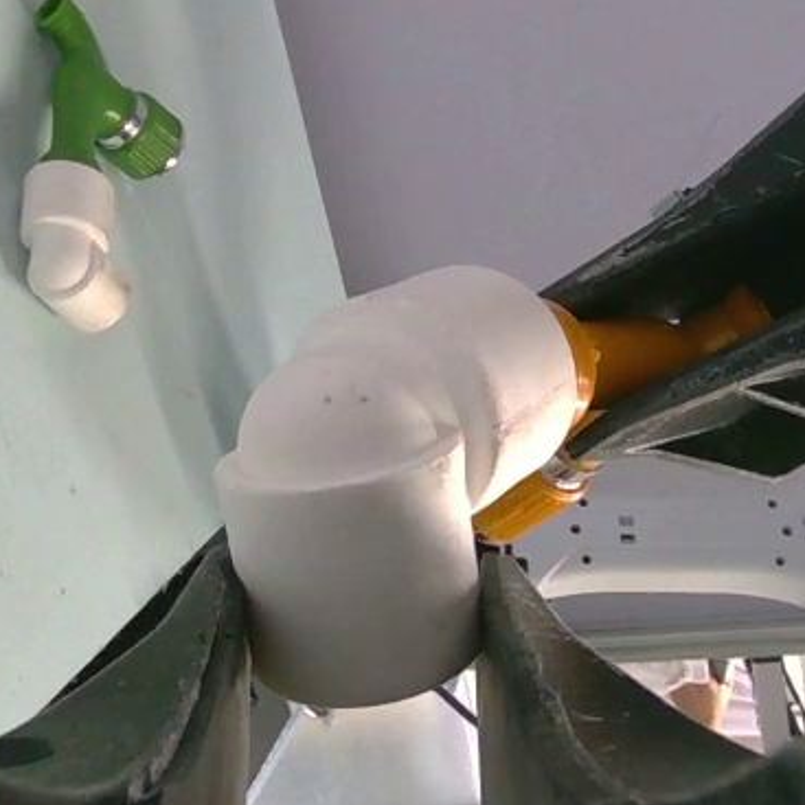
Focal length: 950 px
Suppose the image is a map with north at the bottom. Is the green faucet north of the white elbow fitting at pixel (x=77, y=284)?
No

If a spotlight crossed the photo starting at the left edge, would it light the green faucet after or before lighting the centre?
Before

